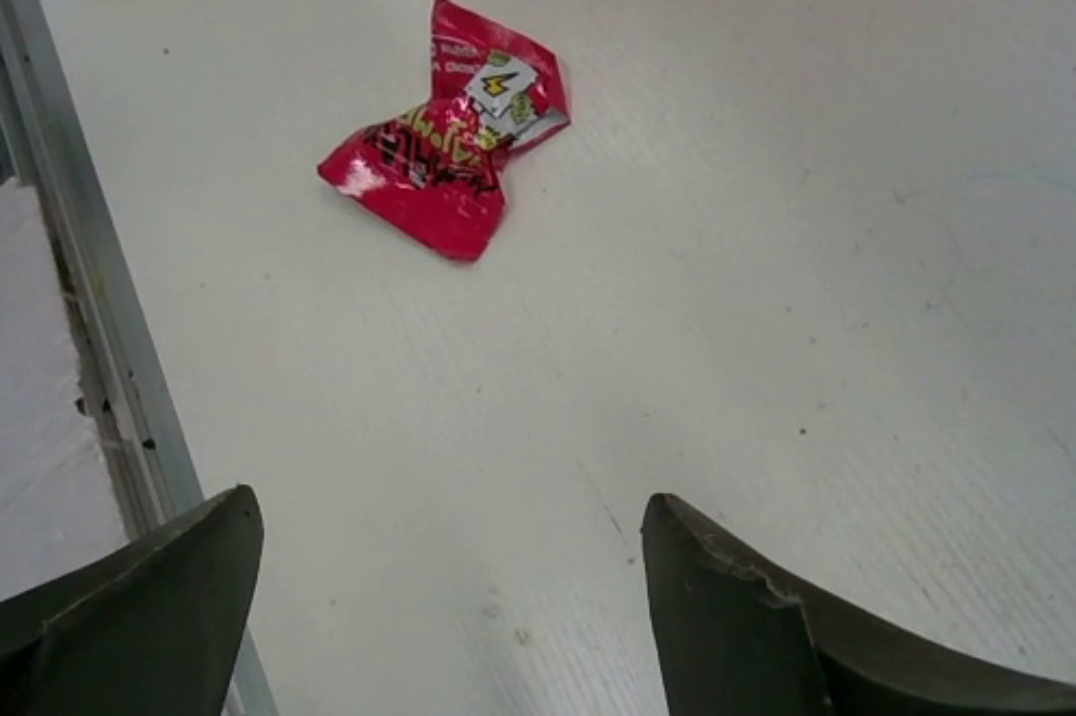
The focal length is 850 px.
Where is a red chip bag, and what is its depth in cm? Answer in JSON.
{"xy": [425, 169], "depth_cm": 35.9}
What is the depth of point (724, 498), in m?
0.29
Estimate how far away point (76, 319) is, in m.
0.44
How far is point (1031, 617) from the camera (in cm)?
24.7
